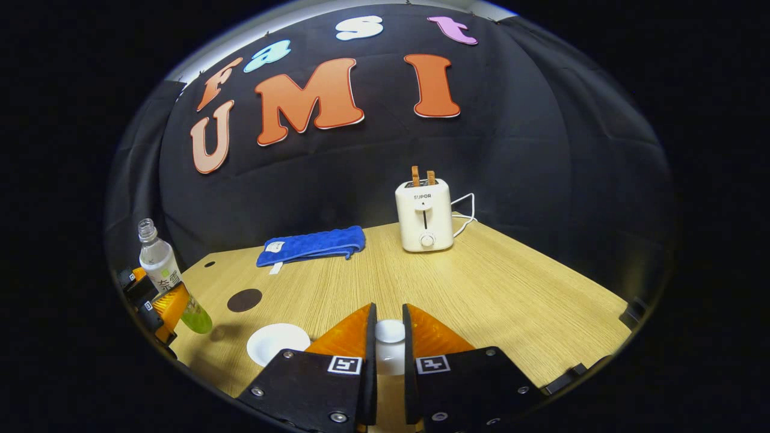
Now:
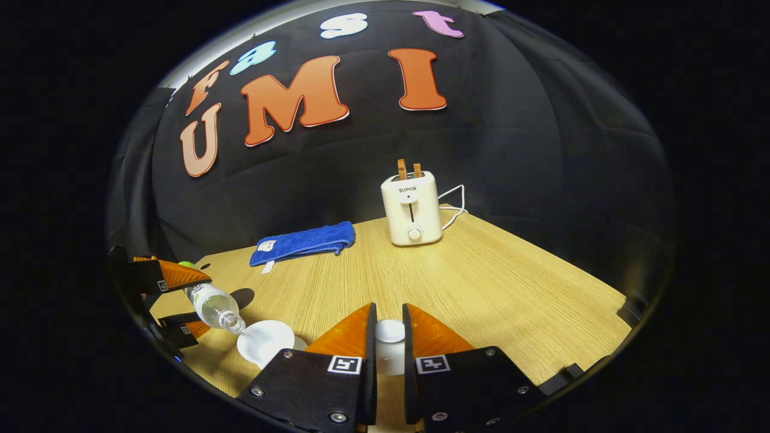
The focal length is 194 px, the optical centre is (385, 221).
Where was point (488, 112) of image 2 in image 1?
[500, 121]
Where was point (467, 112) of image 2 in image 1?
[479, 120]
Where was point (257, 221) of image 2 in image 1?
[266, 221]
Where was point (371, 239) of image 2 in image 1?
[382, 244]
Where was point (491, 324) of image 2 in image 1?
[503, 329]
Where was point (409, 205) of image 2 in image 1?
[423, 212]
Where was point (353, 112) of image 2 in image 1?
[368, 116]
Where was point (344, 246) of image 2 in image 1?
[355, 251]
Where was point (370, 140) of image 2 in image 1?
[384, 145]
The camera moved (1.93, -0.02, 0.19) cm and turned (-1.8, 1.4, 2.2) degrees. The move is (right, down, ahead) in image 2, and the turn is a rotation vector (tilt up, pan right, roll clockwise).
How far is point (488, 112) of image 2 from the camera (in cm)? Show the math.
Match in image 1: (500, 121)
Lens distortion: too large to triangulate
Depth ≈ 50.9 cm
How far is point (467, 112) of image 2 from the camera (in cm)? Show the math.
Match in image 1: (479, 120)
Lens distortion: too large to triangulate
Depth ≈ 53.6 cm
